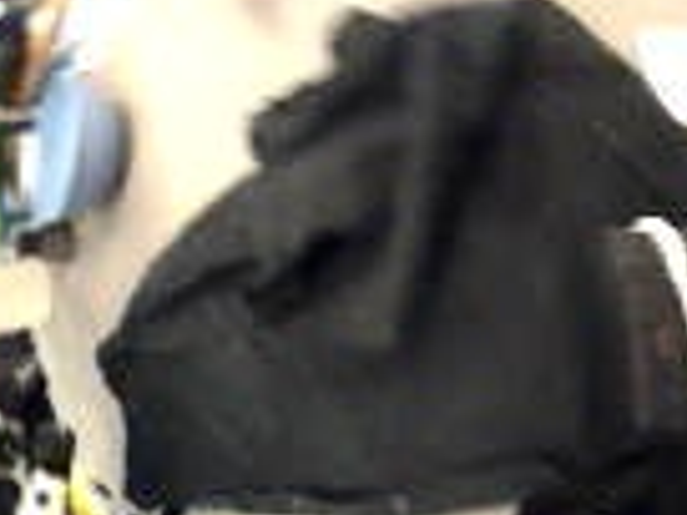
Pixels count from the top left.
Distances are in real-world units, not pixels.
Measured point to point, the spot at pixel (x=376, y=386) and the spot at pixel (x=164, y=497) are 27.9 cm apart.
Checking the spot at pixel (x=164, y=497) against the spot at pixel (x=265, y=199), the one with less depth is the spot at pixel (x=265, y=199).
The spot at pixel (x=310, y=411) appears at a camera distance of 18.8 cm.
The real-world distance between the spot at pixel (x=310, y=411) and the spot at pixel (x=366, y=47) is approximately 16.4 cm.
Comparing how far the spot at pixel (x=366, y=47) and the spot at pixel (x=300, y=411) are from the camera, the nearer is the spot at pixel (x=366, y=47).
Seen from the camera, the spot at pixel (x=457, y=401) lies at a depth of 13.8 cm.
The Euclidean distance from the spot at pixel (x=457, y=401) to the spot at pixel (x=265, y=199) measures 11.7 cm.
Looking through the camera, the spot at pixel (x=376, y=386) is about 16.1 cm away.
